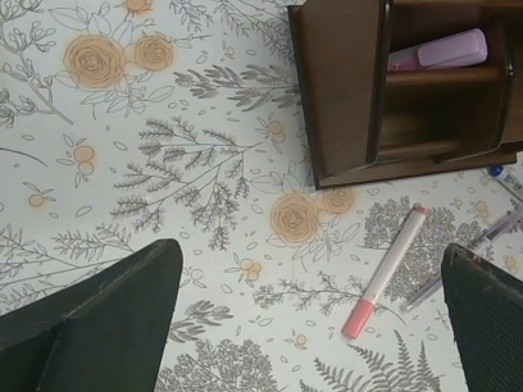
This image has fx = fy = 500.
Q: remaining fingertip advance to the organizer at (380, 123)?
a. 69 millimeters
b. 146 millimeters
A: b. 146 millimeters
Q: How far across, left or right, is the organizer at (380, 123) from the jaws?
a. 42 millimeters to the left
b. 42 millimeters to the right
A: b. 42 millimeters to the right
